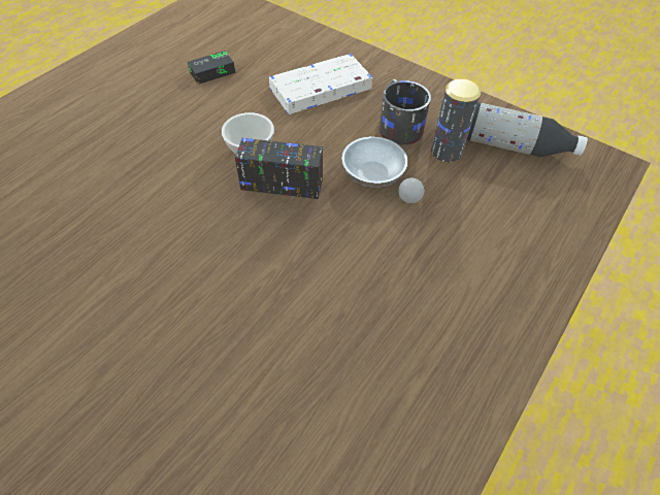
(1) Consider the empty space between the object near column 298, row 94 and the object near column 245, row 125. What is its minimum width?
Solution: 73 millimetres
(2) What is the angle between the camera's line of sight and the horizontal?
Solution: 54°
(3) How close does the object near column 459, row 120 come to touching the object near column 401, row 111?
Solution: 28 millimetres
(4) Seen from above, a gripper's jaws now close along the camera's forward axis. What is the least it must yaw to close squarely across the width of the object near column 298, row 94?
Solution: 27°
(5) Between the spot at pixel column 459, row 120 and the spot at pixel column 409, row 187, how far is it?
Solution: 131 millimetres
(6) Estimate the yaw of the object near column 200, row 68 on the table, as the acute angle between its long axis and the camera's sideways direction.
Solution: 30°
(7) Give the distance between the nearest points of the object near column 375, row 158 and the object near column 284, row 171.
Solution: 32 millimetres
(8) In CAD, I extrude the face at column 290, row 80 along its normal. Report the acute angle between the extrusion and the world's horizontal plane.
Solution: 90°
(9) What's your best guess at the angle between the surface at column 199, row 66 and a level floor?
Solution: 1°
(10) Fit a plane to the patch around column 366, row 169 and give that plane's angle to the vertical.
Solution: 90°
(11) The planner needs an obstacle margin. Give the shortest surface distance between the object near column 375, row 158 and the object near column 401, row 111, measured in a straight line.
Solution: 32 millimetres
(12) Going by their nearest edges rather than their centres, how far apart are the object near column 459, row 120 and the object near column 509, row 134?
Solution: 6 millimetres
